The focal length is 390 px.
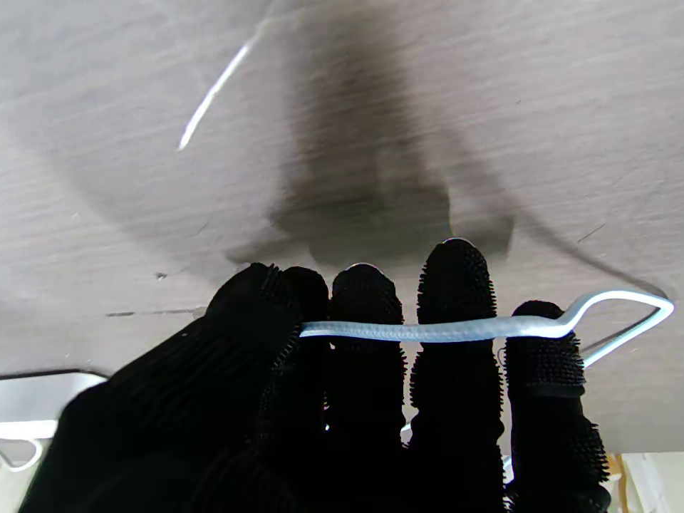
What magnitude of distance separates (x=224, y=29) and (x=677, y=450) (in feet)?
1.822

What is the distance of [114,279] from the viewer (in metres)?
0.154

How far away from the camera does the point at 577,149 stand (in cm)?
9.0

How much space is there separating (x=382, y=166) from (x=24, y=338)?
0.722ft

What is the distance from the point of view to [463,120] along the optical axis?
86 millimetres

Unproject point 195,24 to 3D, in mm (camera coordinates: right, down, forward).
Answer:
(-26, -42, 73)

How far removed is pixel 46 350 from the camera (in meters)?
0.225

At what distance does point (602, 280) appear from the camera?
0.135 meters

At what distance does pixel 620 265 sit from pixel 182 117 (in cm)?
13.9

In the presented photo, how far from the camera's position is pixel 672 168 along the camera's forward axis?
0.302ft

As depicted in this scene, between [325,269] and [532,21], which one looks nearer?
[532,21]

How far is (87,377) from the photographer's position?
0.248 meters

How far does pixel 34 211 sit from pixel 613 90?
15.5 centimetres

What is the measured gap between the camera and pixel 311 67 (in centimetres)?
7.9

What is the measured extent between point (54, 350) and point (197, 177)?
18.6 centimetres

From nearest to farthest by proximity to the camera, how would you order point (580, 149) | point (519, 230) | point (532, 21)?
1. point (532, 21)
2. point (580, 149)
3. point (519, 230)

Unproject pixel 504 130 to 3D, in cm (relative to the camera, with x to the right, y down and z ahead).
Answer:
(3.7, -2.9, 8.7)

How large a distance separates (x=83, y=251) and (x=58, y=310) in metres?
0.062

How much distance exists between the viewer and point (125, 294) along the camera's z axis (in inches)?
6.46

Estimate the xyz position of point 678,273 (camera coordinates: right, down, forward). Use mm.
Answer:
(118, 6, 129)

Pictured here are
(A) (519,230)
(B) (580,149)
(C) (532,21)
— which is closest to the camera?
(C) (532,21)

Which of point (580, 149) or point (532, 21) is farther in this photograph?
point (580, 149)
